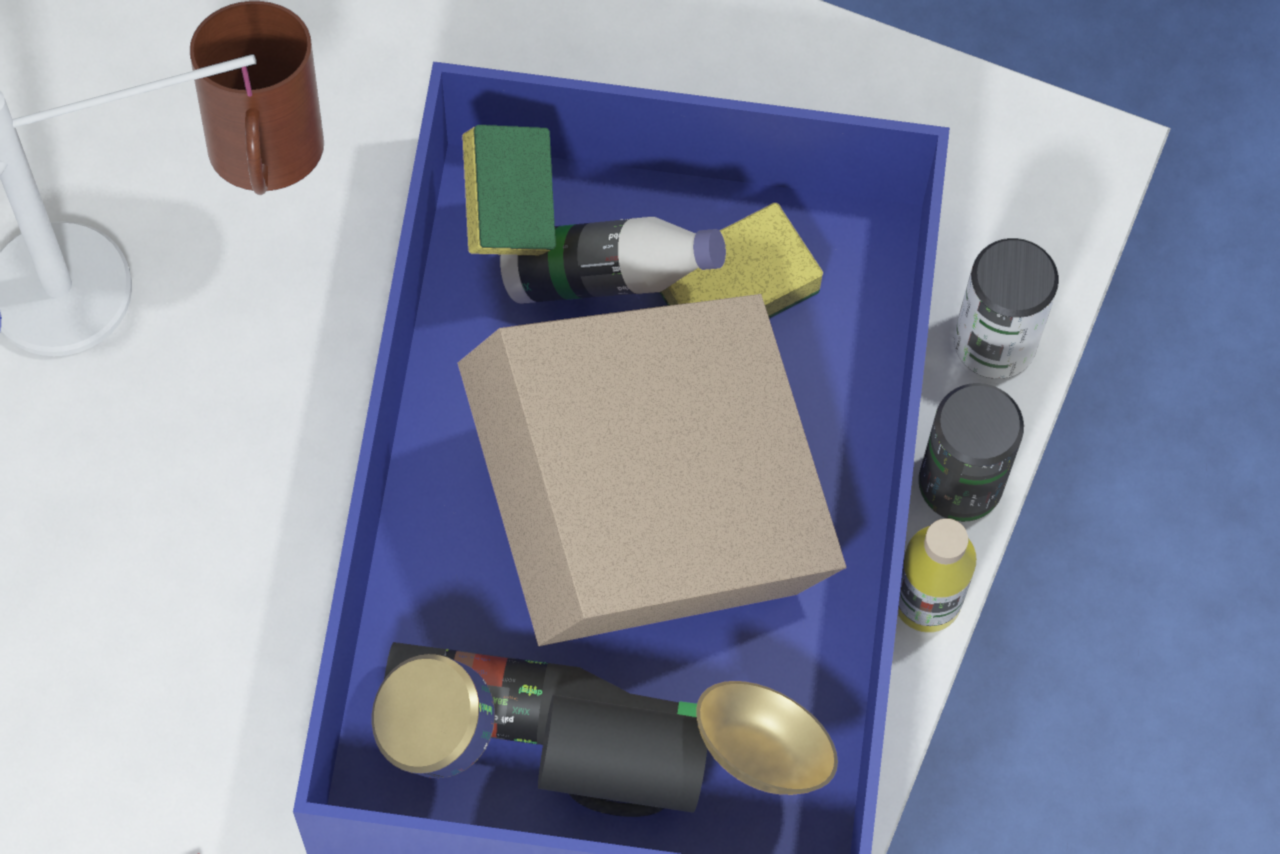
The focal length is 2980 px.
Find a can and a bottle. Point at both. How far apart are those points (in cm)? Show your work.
Can: at (1005, 307), depth ≈ 221.4 cm
Bottle: at (936, 576), depth ≈ 214.9 cm
Difference in the image plane ≈ 20.5 cm
Depth difference = 221.4 − 214.9 = 6.5 cm
Distance = √(difference in the image plane² + depth difference²) = √(20.5² + 6.5²) = 21.5 cm
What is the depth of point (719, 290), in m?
2.308
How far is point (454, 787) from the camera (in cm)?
218.6
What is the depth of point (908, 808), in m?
2.828
